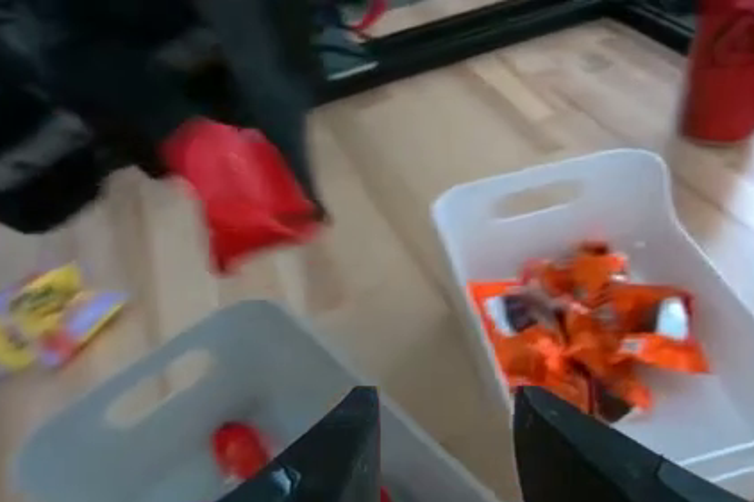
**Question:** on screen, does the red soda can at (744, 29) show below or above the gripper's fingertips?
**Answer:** above

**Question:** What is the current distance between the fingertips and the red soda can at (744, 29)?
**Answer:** 422 millimeters

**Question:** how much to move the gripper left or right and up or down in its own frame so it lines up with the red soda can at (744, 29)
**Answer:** right by 220 millimeters / up by 102 millimeters

